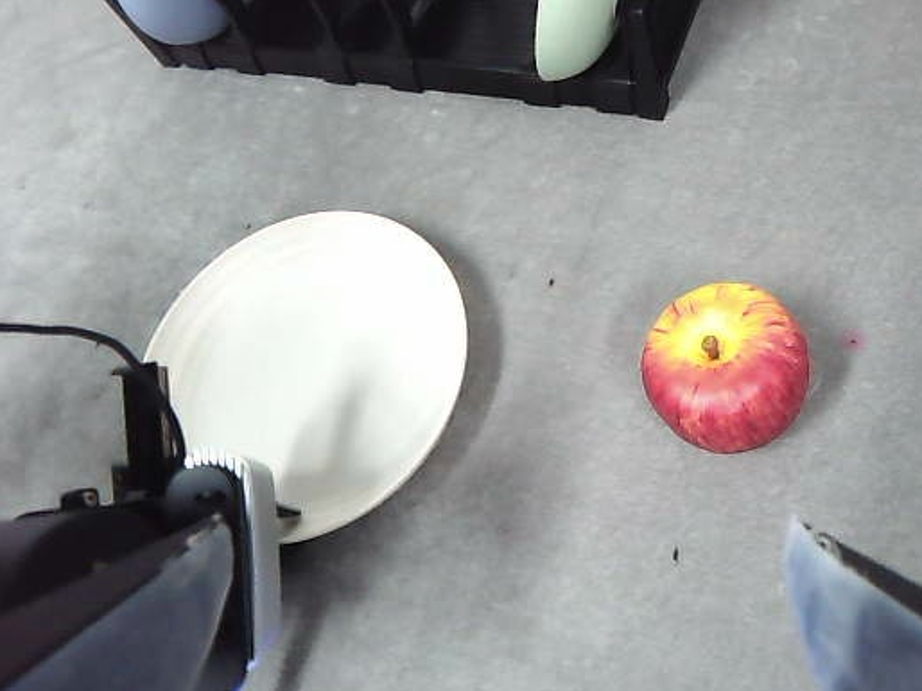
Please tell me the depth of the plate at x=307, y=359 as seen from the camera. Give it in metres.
0.474 m
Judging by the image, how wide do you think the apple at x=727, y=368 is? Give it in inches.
2.8 in
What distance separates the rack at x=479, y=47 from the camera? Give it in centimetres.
52.8 cm
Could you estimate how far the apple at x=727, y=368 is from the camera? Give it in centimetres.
33.3 cm
